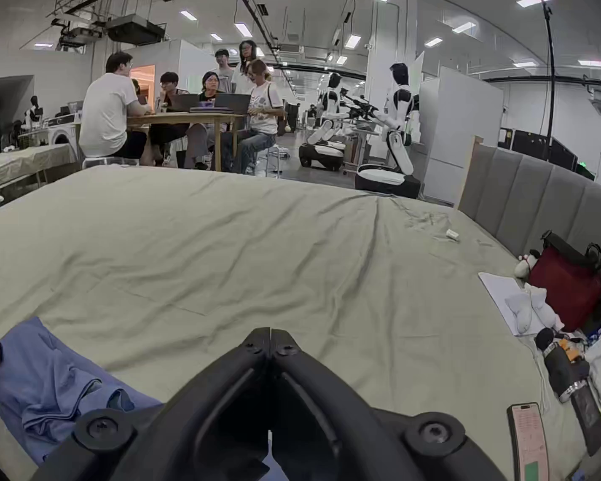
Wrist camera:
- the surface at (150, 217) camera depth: 22 inches
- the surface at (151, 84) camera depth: 197 inches
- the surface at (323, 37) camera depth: 235 inches
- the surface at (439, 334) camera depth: 13 inches
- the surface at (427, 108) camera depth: 105 inches
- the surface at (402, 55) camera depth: 165 inches
